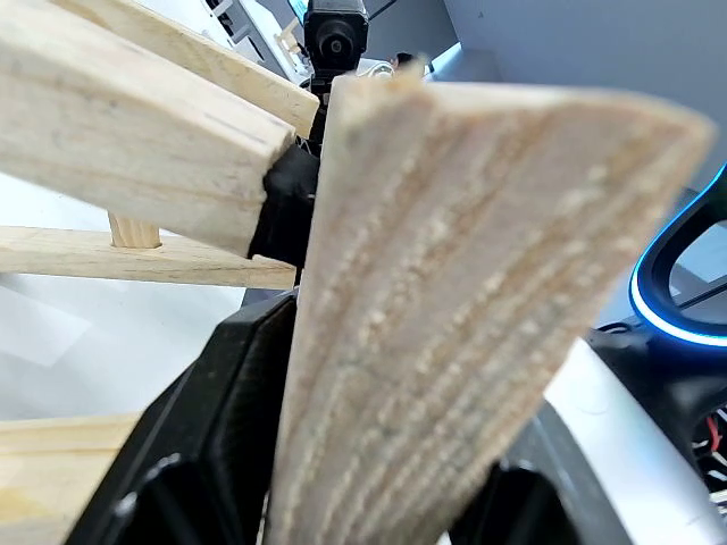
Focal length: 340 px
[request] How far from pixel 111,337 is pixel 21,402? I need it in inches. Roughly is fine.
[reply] 3 in
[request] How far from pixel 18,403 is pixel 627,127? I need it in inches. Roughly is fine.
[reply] 12 in
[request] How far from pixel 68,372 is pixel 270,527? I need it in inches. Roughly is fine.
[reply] 11 in
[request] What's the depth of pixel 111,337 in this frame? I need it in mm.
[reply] 289 mm
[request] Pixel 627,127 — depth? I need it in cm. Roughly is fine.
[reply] 4 cm
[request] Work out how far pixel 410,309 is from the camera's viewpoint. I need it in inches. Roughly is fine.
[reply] 2 in
